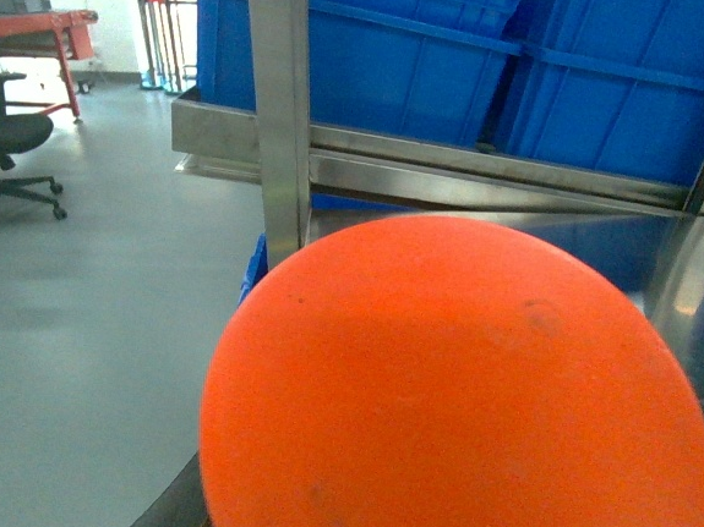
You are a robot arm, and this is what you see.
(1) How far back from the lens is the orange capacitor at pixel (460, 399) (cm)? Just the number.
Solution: 5.9
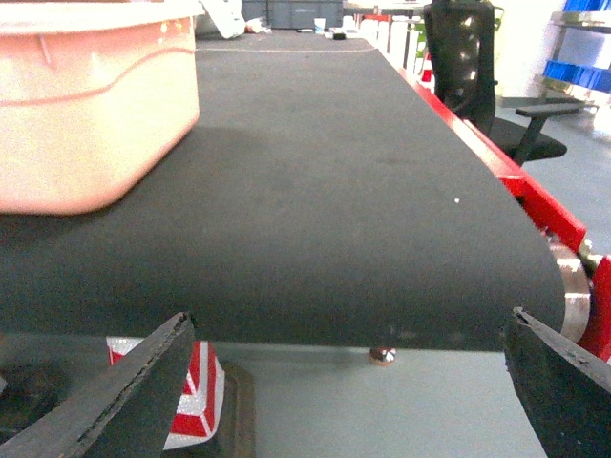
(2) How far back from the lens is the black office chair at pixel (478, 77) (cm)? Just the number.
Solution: 144.9
